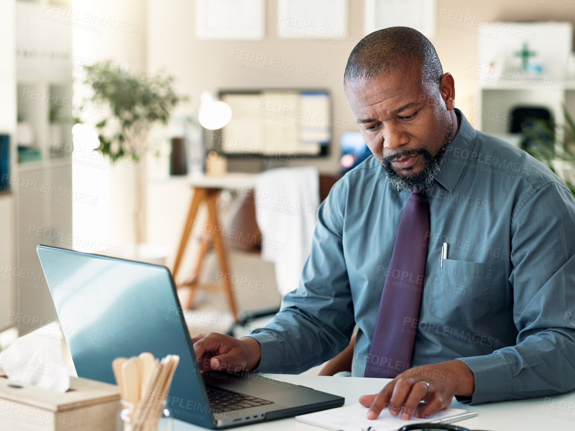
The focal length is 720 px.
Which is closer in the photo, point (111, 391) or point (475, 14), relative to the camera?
point (111, 391)

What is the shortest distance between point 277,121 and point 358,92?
3437 mm

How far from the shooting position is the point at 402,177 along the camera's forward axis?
1.45 m

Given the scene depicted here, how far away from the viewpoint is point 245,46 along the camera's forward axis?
4.82 metres

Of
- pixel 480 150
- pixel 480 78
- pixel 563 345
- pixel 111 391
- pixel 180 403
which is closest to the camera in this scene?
pixel 111 391

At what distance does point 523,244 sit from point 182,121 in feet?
11.8

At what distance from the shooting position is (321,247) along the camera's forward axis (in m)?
1.59

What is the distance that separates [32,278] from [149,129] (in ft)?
3.58

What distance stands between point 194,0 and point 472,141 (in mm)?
3701

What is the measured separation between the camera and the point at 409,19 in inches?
187

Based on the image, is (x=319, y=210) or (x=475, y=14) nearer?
(x=319, y=210)

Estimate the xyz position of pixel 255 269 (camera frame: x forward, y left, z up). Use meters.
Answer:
(5.01, 0.22, -0.37)

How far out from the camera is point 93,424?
799 millimetres

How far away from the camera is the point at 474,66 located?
15.4 feet

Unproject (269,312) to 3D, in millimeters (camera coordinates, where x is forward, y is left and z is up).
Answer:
(4195, 108, -564)

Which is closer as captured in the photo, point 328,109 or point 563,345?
point 563,345

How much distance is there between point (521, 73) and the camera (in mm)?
4510

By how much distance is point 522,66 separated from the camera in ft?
14.8

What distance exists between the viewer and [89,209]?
15.4 feet

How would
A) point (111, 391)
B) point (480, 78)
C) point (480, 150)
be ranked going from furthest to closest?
point (480, 78), point (480, 150), point (111, 391)

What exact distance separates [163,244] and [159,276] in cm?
423

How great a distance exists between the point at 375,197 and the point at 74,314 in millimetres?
748

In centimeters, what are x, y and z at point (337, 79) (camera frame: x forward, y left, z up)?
(481, -34, 91)
